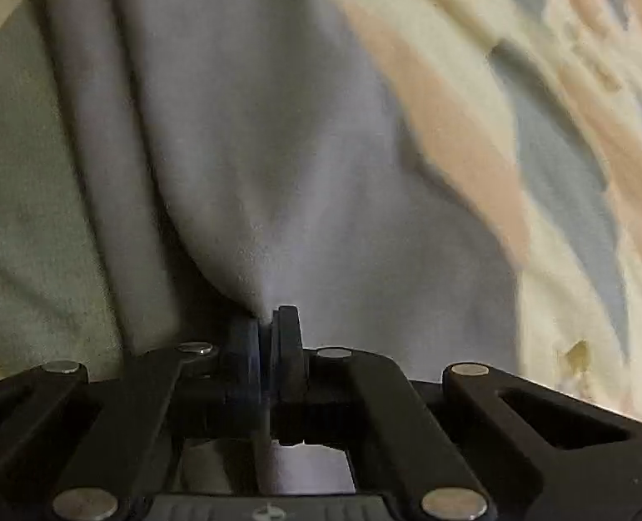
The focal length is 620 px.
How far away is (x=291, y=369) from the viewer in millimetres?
108

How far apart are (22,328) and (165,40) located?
0.097 meters

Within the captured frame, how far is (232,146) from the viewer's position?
170 millimetres

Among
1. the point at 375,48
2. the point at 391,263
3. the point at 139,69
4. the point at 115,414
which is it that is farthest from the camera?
the point at 375,48

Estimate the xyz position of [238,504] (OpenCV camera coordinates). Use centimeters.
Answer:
(-0.8, 2.6, 6.2)

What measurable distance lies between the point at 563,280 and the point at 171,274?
198 millimetres

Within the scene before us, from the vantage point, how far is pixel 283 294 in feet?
0.527

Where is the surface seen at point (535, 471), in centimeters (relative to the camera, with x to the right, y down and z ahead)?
(2.5, 2.5, 6.8)

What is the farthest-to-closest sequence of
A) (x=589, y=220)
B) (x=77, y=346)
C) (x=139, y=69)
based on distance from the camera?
(x=589, y=220) → (x=139, y=69) → (x=77, y=346)

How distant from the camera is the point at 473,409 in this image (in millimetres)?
85

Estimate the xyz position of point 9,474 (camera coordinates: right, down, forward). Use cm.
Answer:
(-3.5, 2.6, 6.3)

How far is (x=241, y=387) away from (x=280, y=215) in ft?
0.235

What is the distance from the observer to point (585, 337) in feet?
0.920

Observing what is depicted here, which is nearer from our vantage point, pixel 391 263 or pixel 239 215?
pixel 239 215

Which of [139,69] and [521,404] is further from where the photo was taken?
[139,69]

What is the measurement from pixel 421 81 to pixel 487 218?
0.067 metres

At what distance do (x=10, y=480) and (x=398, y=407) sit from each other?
0.167 ft

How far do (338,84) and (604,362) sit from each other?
19.2cm

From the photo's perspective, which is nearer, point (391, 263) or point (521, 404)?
point (521, 404)

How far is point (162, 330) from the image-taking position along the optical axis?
0.146 m

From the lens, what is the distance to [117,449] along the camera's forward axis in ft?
0.231

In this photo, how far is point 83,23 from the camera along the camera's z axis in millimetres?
168

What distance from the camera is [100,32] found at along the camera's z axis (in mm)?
171
